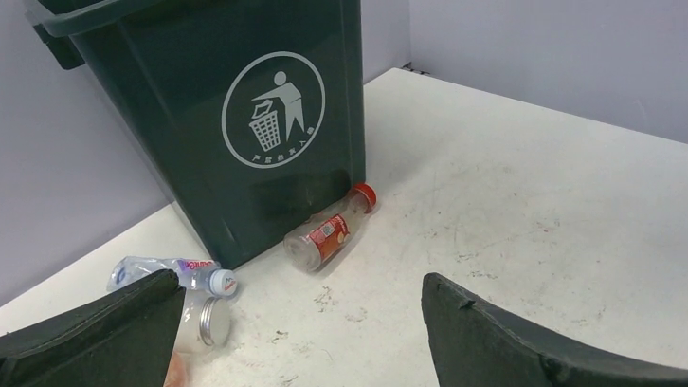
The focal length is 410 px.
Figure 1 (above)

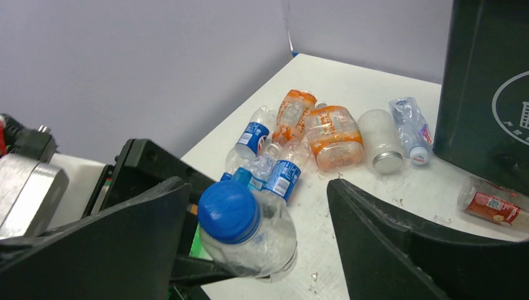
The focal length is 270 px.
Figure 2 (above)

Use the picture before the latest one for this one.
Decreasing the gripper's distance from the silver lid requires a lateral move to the left.
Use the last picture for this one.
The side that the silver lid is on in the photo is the right.
